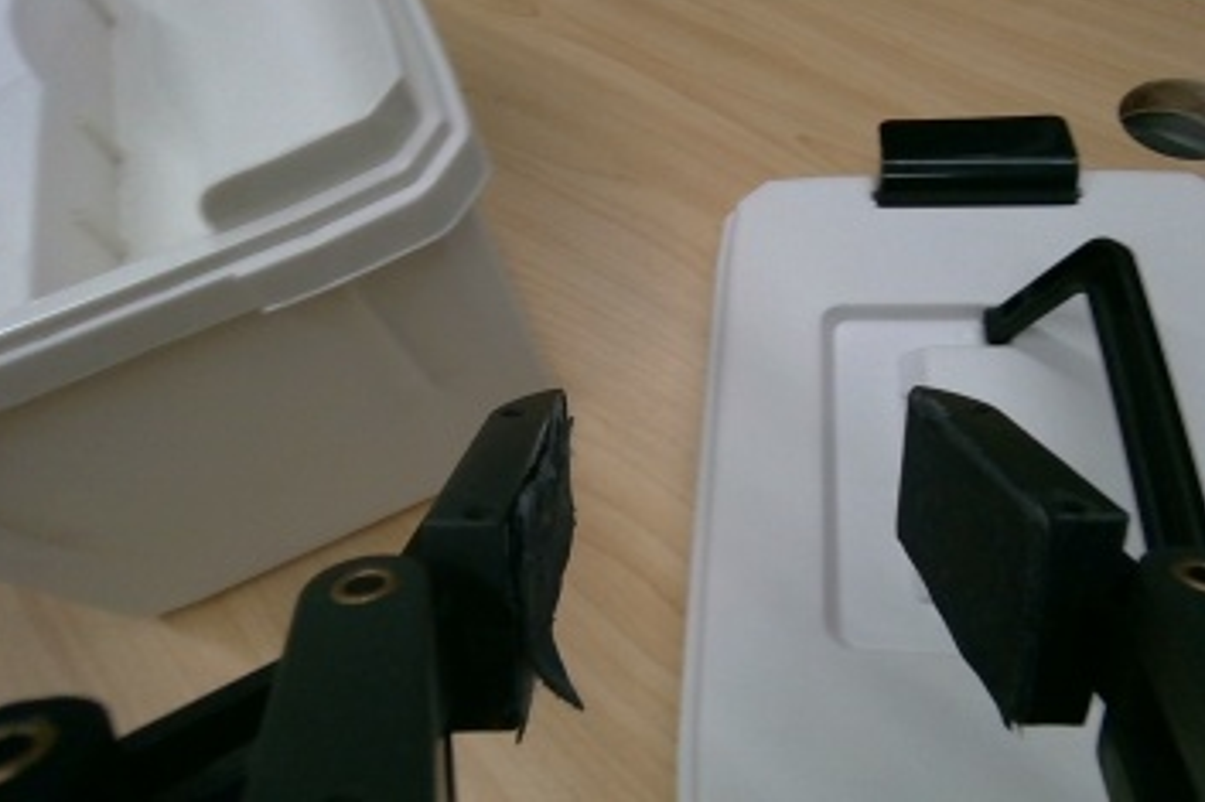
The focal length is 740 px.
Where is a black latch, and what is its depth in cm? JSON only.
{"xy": [977, 158], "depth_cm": 26.0}
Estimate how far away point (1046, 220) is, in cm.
25.5
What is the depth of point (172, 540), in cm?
20.8
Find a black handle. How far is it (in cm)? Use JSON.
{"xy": [1131, 370], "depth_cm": 16.0}
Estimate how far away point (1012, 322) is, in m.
0.224
